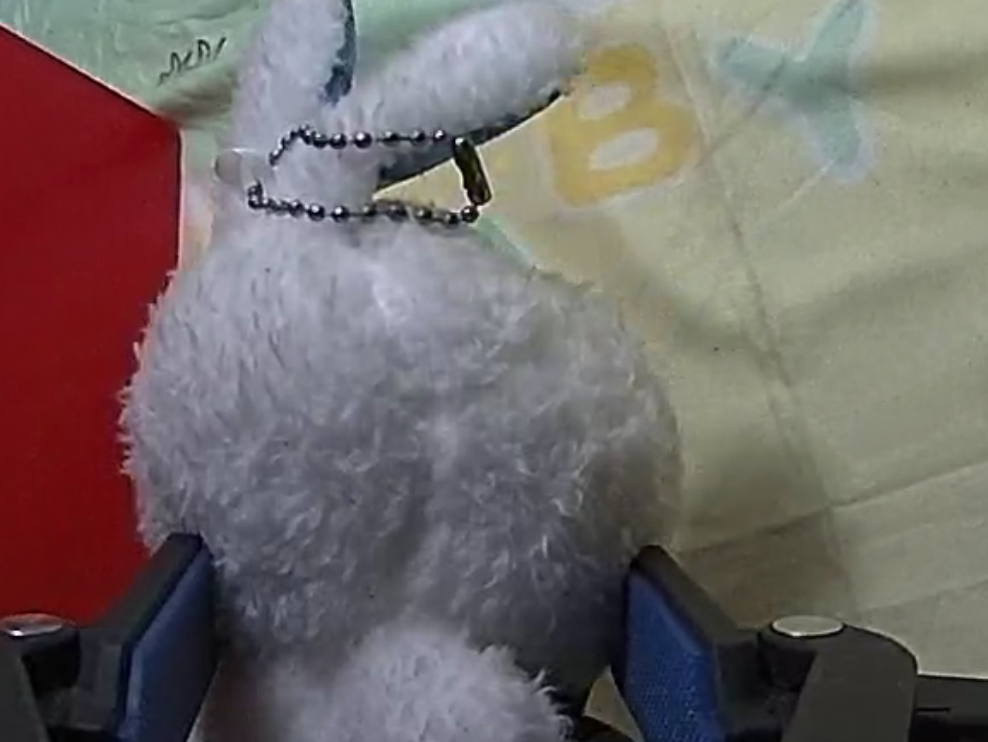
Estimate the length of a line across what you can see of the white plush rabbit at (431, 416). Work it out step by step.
True span ≈ 6.1 cm
Opposite edges: (128, 467), (658, 378)
Apparent span = √((658 - 128)² + (467 - 378)²) = 537 px
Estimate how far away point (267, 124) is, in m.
0.160
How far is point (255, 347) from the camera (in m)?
0.135
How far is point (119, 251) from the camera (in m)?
0.359
